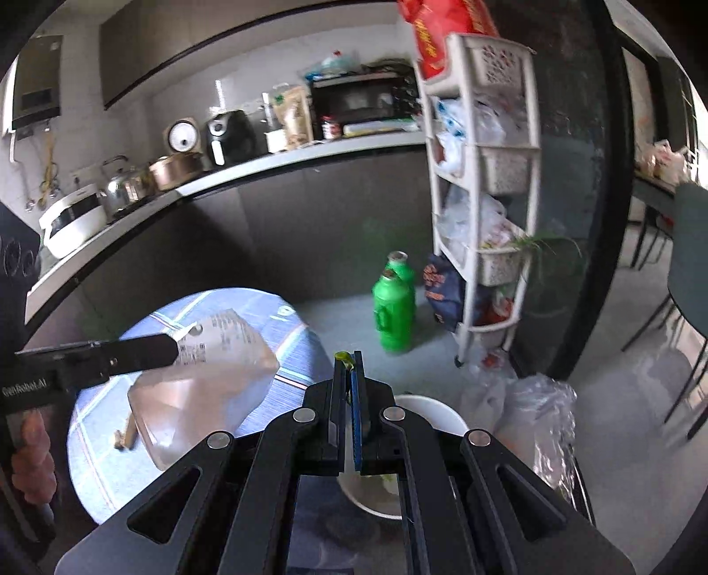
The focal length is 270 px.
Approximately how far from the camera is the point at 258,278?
1298mm

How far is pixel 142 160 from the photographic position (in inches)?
47.47

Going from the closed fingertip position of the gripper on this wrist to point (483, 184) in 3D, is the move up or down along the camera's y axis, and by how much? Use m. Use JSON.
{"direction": "up", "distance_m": 0.314}

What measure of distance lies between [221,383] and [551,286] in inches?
31.85

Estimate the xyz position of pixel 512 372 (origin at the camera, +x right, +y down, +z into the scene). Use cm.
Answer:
(61.1, 27.7, 84.3)

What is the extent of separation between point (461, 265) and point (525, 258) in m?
0.208

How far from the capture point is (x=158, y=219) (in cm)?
90.8

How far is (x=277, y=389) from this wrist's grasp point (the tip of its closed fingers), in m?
0.238

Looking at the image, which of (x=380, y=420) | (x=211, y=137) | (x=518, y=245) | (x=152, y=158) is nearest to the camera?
(x=380, y=420)

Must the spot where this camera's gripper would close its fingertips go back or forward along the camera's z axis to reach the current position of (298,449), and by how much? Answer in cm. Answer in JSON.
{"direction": "back", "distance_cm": 6.0}

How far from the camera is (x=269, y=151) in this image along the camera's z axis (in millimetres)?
1243

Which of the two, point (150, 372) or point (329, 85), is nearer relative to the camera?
point (150, 372)

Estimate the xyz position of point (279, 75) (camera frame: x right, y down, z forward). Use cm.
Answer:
(-39.1, -129.1, 115.7)

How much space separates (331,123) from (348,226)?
1.624ft

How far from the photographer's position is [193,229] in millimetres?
1143

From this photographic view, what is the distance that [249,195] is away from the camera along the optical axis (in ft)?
3.511

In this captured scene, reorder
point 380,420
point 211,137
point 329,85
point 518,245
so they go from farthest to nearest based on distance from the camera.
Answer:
point 211,137 → point 329,85 → point 518,245 → point 380,420

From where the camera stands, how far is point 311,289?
134.0 cm

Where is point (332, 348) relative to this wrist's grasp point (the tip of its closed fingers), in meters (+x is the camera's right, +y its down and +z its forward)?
(-0.060, 0.181, 1.015)

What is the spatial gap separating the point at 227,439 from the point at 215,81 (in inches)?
74.70

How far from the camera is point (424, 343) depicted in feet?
3.555

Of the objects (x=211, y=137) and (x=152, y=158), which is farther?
(x=152, y=158)

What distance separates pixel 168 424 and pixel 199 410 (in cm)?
2.3

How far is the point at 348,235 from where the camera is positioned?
118.1 cm

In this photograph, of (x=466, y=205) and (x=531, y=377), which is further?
(x=466, y=205)

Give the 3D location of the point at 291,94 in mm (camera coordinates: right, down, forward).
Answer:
(-244, -898, 942)

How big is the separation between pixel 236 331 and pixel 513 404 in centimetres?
80.0
